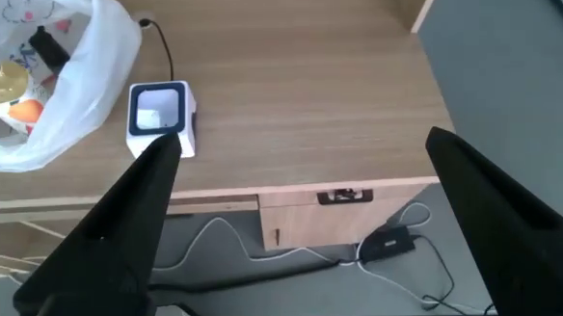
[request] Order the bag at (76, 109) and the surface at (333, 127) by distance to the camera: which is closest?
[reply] the bag at (76, 109)
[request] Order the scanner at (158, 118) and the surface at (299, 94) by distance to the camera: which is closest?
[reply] the scanner at (158, 118)
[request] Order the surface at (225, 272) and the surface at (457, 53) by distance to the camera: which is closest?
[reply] the surface at (225, 272)
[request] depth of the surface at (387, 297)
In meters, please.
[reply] 1.126 m
